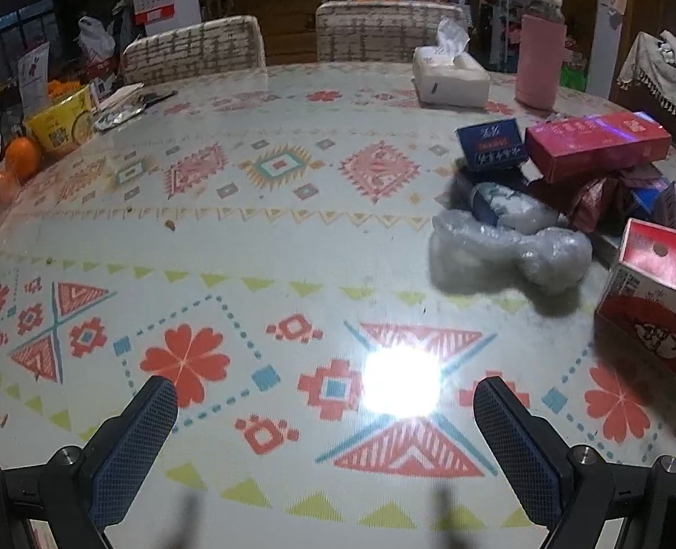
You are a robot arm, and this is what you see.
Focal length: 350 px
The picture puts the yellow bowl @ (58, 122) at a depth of 40.5 cm.
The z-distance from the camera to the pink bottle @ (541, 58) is 38.2 cm.
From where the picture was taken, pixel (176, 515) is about 12.2 cm away.
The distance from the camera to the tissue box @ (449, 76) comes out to 39.3 cm.
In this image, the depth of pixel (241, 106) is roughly 46.4 cm.
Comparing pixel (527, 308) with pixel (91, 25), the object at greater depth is pixel (91, 25).
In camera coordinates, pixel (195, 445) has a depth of 14.7 cm.
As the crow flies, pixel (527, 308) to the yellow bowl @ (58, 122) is 66.8 cm.
